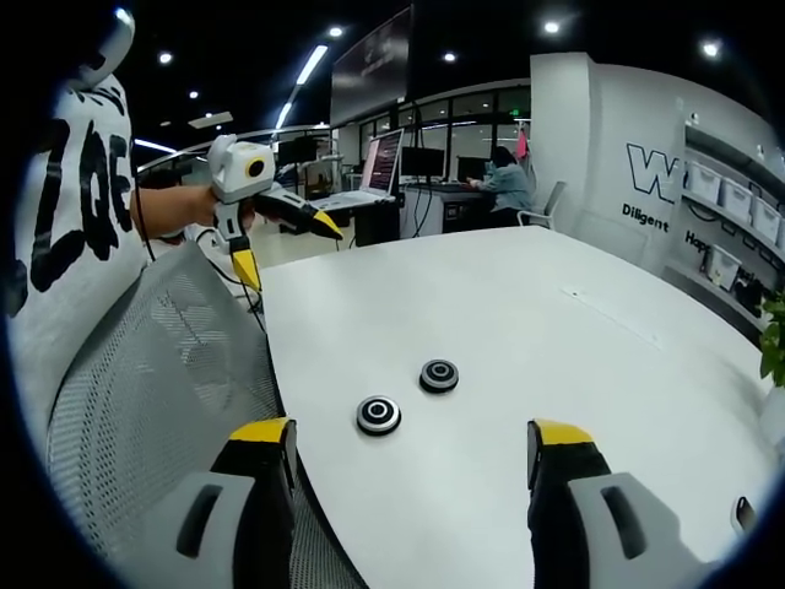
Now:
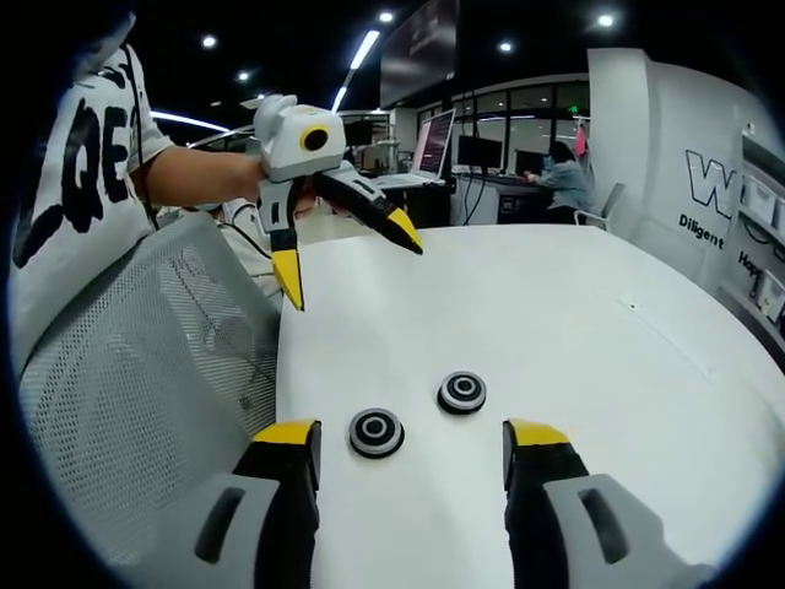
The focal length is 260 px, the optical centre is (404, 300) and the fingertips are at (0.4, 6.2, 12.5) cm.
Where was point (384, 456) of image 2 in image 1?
[387, 432]
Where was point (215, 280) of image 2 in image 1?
[207, 305]
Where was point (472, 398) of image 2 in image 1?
[447, 378]
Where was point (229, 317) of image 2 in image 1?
[216, 339]
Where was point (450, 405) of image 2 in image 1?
[430, 385]
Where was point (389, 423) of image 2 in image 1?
[388, 406]
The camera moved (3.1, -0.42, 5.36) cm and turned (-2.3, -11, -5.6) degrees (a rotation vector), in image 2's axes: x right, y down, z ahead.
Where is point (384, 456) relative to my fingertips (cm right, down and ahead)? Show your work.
Match in image 1: (387, 432)
Lens distortion: large, but it mostly cancels out here
With the camera's turn undone = (387, 432) rotated by (2.3, 11, 5.6) degrees = (425, 419)
Parallax in x = 425 − 384 = 41 px
Pixels from centre = 425 − 404 = 21 px
Depth = (focal length × move right − pixels from centre × move ahead) ÷ parallax = (260 × 3.1 − 21 × 5.36) ÷ 41 = (806 − 112.56) ÷ 41 = 693.44 ÷ 41 = 16.9 cm
Right of the camera ≈ -1.5 cm
Down from the camera ≈ 11.6 cm
From the fingertips = (right, down, depth) − fingertips = (-1.5, 11.6, 16.9) − (0.4, 6.2, 12.5) = (-1.9, 5.4, 4.4) cm
Would the fingertips close on that exact spot? no
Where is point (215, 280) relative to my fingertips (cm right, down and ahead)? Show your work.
Match in image 1: (207, 305)
Lens distortion: large, but it mostly cancels out here
With the camera's turn undone = (207, 305) rotated by (2.3, 11, 5.6) degrees = (277, 280)
Parallax in x = 277 − 215 = 62 px
Pixels from centre = 277 − 404 = -127 px
Depth = (focal length × move right − pixels from centre × move ahead) ÷ parallax = (260 × 3.1 − (-127) × 5.36) ÷ 62 = (806 − (-680.72)) ÷ 62 = 1486.72 ÷ 62 = 24.0 cm
Right of the camera ≈ -21.8 cm
Down from the camera ≈ -2.3 cm
From the fingertips = (right, down, depth) − fingertips = (-21.8, -2.3, 24.0) − (0.4, 6.2, 12.5) = (-22.2, -8.5, 11.5) cm
Would the fingertips close on that exact spot? no
